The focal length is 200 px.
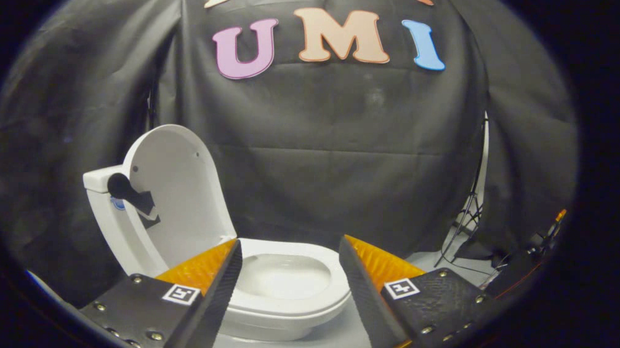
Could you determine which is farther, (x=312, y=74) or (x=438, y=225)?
(x=438, y=225)

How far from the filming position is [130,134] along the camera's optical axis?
0.537m

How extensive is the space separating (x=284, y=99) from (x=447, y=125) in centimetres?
66.5

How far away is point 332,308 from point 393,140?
2.136 ft

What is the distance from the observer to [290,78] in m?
0.693

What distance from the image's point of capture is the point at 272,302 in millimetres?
346

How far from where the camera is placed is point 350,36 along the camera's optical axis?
602 mm

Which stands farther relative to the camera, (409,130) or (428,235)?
(428,235)

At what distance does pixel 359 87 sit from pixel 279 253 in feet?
2.323

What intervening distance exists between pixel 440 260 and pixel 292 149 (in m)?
1.035

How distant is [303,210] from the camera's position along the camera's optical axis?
32.22 inches

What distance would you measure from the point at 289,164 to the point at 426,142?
0.550 meters

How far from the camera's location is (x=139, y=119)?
22.54 inches

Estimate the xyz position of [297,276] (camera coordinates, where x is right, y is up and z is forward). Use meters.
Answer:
(-0.028, -0.327, 0.490)

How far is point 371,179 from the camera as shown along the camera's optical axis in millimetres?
751

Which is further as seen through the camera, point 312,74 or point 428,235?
point 428,235

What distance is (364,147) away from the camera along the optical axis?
2.400ft

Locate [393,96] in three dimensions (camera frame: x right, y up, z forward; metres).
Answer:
(0.324, 0.329, 0.671)

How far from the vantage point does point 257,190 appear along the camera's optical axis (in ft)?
2.700

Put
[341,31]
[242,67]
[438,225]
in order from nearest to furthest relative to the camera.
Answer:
[341,31] → [242,67] → [438,225]

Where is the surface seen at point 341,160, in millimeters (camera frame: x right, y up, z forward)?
(119, 56, 753)

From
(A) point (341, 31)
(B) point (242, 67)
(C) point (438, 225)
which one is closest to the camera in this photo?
(A) point (341, 31)

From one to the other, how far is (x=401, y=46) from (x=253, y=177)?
895mm
